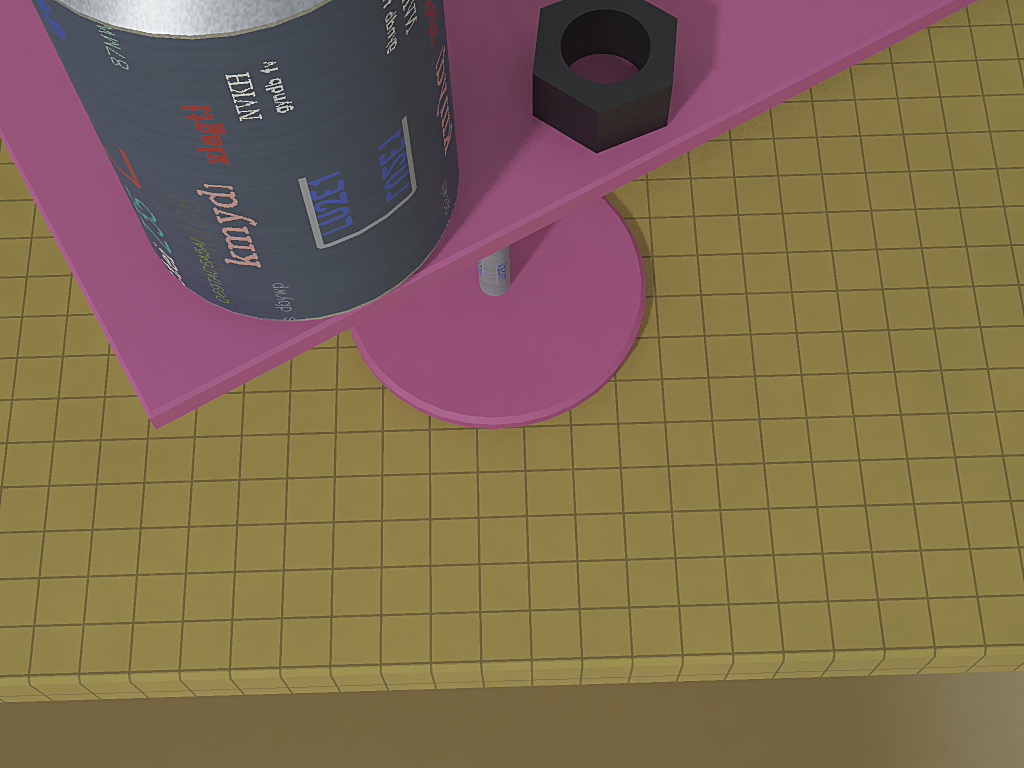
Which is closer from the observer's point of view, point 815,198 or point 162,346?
point 162,346

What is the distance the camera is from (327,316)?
32.6 cm

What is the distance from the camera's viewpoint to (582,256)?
55.7cm

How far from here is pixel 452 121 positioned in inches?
12.44

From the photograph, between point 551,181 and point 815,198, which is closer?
point 551,181

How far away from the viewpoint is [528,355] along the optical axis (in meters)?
0.540

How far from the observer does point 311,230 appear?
29.2cm

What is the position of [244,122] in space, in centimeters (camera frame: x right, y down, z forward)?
(-4.6, -4.5, 25.5)

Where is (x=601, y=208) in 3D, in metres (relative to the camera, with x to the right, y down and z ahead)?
(0.034, -0.067, 0.565)

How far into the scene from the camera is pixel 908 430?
53.4 centimetres

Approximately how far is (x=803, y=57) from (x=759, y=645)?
0.734ft

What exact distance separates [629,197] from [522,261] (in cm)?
5.4

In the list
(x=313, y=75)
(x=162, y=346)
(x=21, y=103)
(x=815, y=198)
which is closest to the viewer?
(x=313, y=75)

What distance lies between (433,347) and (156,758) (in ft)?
2.226

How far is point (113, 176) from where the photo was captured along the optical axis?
34.7 centimetres

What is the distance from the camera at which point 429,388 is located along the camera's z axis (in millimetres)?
536

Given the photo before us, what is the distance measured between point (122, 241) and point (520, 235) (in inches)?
3.63
